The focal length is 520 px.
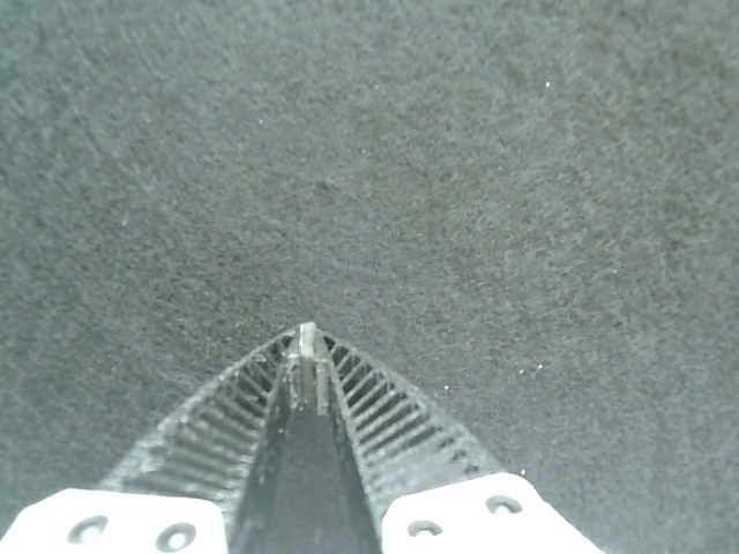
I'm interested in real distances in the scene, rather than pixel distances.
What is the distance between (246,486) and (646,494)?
105 mm

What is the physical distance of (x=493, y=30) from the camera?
0.132 meters

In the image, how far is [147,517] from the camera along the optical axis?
0.234ft

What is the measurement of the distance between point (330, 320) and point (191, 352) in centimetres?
3.6

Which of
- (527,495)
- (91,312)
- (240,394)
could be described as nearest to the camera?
(527,495)

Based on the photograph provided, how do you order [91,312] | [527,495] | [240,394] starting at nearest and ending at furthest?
[527,495], [240,394], [91,312]

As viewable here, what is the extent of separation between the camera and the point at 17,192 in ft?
0.430

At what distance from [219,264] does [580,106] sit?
0.323ft

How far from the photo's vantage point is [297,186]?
0.131 m

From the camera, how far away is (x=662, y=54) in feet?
0.435

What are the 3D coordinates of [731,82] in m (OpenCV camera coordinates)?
(0.094, -0.047, 0.133)

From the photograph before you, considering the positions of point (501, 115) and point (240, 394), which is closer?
point (240, 394)

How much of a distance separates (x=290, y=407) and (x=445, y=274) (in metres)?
0.050

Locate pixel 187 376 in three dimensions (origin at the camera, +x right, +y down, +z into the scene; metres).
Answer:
(-0.043, 0.027, 0.131)

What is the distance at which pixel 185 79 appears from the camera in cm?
13.1

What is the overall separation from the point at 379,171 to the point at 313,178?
0.65 inches

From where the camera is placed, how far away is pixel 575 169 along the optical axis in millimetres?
132

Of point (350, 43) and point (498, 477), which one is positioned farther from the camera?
point (350, 43)

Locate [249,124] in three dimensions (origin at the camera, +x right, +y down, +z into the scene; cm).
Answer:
(-2.7, -3.6, 13.1)

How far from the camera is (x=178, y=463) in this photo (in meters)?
0.086

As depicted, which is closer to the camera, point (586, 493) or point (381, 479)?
point (381, 479)

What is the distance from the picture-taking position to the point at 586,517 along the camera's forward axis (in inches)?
5.19

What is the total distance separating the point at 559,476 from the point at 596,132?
87 mm
